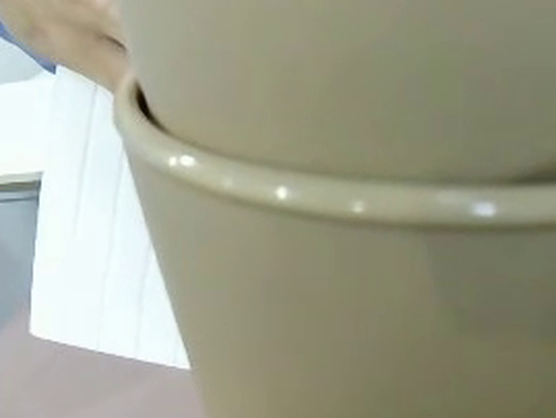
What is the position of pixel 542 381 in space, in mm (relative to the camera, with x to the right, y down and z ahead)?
(25, 17, 67)

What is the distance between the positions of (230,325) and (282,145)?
0.02 meters

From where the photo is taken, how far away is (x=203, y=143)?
0.07 metres

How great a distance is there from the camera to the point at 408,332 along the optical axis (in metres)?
0.07

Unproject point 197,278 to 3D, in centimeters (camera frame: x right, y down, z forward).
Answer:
(-0.8, 0.7, 7.8)

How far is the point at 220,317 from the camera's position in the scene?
0.08 meters

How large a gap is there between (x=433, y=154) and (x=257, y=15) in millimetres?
18

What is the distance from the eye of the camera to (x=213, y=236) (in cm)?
7.2

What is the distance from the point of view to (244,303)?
7.4cm

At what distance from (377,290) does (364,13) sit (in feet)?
0.08

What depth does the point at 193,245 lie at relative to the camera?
0.248 ft

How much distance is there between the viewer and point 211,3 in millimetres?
62

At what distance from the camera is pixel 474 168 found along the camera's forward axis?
60 millimetres

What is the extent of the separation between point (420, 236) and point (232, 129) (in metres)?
0.02

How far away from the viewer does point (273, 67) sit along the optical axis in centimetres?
6.2

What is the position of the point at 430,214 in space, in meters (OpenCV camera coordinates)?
(0.013, 0.000, 0.061)

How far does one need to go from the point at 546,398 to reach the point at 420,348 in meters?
0.01
